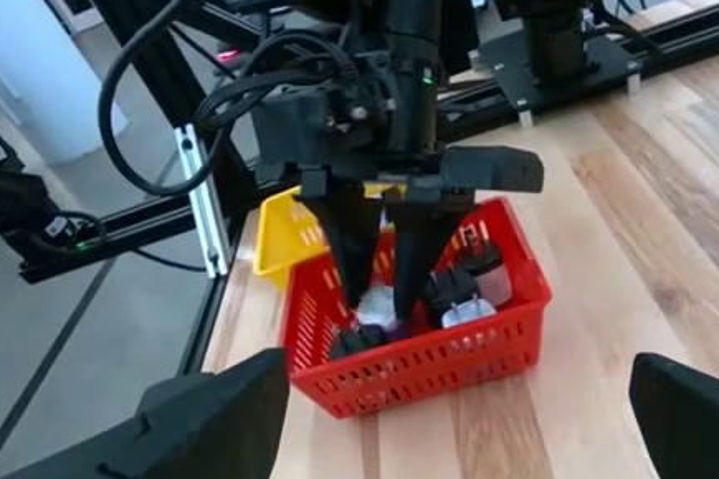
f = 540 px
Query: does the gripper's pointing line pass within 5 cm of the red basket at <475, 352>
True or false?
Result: false
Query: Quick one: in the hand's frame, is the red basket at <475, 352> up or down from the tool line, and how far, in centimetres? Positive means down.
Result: 8.2
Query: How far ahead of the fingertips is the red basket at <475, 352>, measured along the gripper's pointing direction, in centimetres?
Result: 16.4
